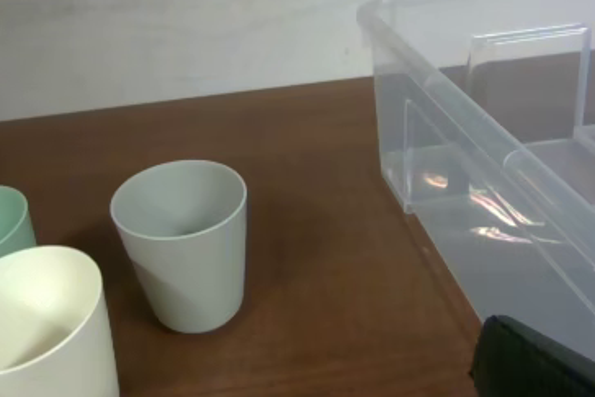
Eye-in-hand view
How far does the cup near (180, 205) sit to either side of the jaws? Give it in mm.
Left: 29 mm
How much more forward travel do the fingers need to be level with the cup near (180, 205)? Give it in mm.
Around 221 mm
